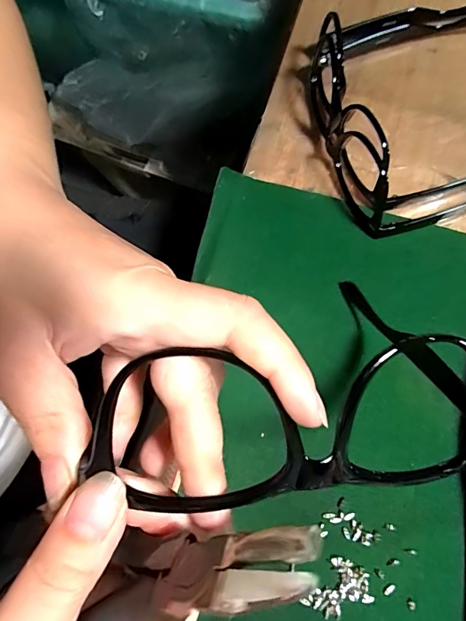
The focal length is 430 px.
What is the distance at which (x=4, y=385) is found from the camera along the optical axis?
0.14 m

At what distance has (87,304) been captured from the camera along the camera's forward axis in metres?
0.13

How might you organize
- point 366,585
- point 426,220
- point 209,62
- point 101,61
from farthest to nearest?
point 101,61
point 209,62
point 426,220
point 366,585

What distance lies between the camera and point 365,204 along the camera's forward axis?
0.29 metres

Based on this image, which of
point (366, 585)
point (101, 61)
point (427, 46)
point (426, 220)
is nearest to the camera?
point (366, 585)

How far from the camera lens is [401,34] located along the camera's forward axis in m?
0.31

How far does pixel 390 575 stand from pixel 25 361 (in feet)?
0.72

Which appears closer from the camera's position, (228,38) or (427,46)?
(427,46)

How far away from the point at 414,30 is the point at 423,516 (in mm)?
346

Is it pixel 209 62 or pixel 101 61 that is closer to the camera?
pixel 209 62

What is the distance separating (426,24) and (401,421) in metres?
0.30

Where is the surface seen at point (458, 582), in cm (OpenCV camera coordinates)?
(12.9, 15.3, 21.8)

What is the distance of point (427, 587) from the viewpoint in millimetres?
222

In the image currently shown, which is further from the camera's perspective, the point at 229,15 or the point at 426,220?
the point at 229,15

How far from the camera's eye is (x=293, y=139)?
1.037 ft

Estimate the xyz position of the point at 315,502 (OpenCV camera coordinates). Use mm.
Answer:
(53, 114, 245)

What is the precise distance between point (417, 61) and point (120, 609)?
377mm

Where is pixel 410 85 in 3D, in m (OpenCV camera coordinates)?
(0.140, -0.172, 0.309)

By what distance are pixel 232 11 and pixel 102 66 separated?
0.27 metres

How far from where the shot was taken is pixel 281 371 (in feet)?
0.40

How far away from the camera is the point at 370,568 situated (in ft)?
0.76

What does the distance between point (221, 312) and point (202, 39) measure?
0.56 m

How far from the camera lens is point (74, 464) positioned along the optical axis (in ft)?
0.47
